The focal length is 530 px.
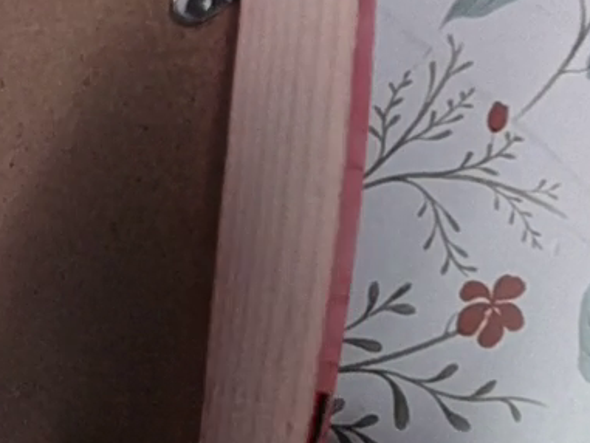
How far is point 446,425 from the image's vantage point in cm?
12.0

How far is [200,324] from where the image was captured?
0.305 feet

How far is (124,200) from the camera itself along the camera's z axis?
9.6 cm

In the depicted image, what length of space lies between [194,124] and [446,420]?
0.298 ft

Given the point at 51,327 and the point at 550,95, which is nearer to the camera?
the point at 51,327

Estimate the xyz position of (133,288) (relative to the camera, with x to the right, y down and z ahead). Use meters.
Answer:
(-0.030, 0.013, 0.095)

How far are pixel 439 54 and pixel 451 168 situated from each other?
0.03 meters

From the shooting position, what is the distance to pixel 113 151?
9.6 centimetres

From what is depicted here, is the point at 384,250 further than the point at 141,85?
Yes

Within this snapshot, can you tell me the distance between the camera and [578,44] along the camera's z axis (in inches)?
4.94

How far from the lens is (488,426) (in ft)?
0.39

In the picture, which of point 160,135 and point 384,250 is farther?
point 384,250

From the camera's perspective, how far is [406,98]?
0.442 feet

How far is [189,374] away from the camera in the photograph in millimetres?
93

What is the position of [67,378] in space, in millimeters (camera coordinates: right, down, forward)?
(-45, 32, 95)

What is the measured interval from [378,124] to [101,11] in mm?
74

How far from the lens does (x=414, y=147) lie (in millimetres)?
132

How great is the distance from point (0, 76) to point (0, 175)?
2.2 centimetres

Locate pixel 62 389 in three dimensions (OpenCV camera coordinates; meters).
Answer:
(-0.046, 0.034, 0.095)

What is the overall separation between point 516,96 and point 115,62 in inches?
3.87

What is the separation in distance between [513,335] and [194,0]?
104 mm
